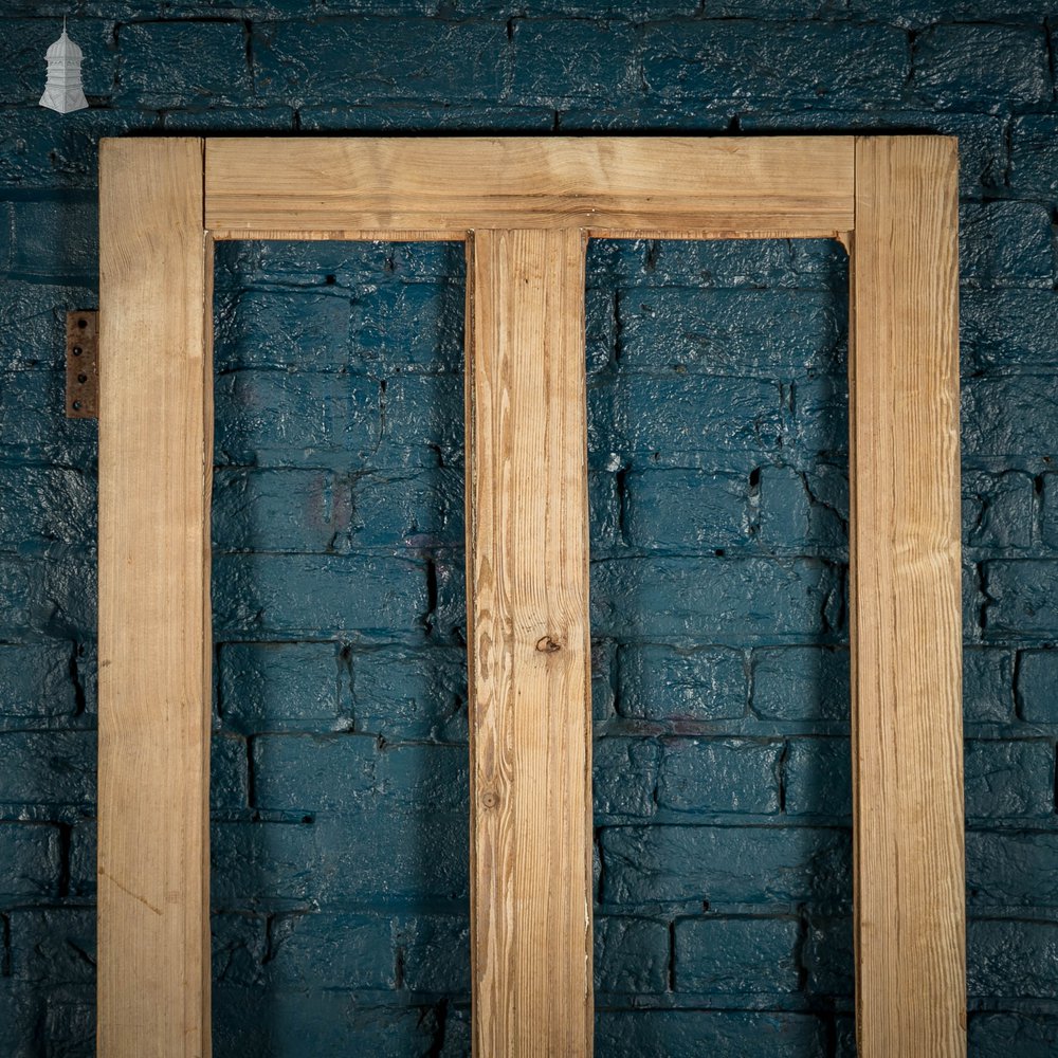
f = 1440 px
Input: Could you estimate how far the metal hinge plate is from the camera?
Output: roughly 1.191 m
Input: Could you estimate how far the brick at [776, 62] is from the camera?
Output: roughly 1.191 m
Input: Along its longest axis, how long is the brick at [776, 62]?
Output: roughly 0.219 m
